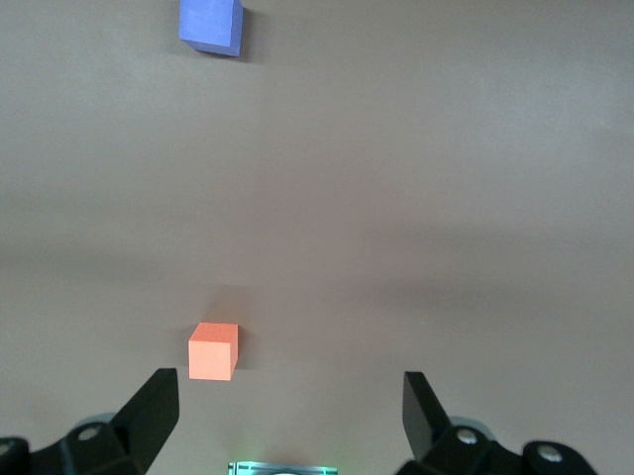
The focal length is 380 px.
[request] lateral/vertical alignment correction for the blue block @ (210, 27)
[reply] left by 4.4 inches; up by 10.7 inches
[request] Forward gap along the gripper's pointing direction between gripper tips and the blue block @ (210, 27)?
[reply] 12.2 inches
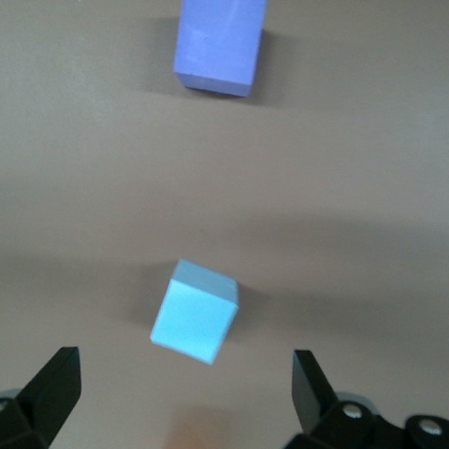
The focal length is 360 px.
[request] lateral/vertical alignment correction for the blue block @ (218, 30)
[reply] right by 0.6 inches; up by 7.5 inches
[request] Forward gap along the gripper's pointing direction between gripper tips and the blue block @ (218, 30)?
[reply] 4.9 inches
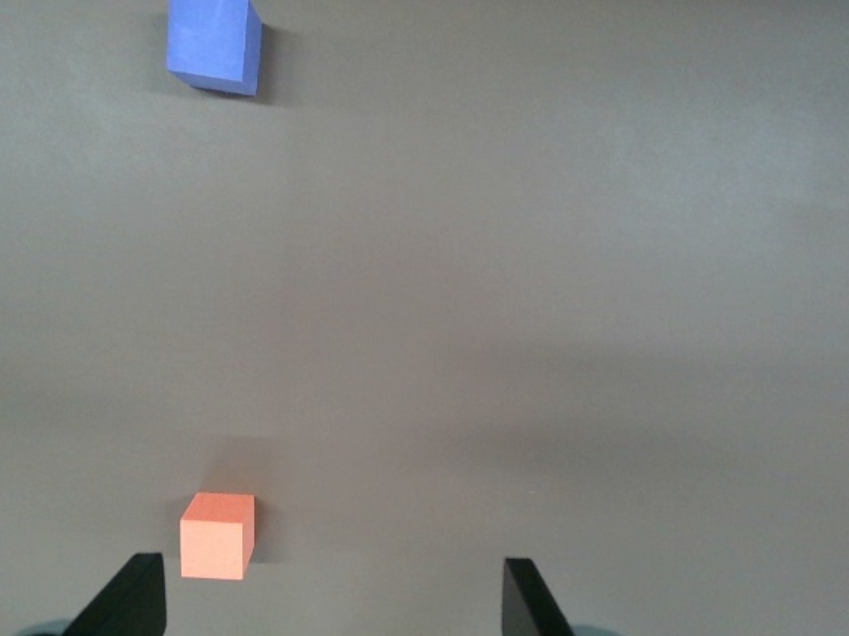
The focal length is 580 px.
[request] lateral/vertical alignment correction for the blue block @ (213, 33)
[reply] left by 4.4 inches; up by 10.9 inches
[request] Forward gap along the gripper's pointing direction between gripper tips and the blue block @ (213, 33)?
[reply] 12.2 inches
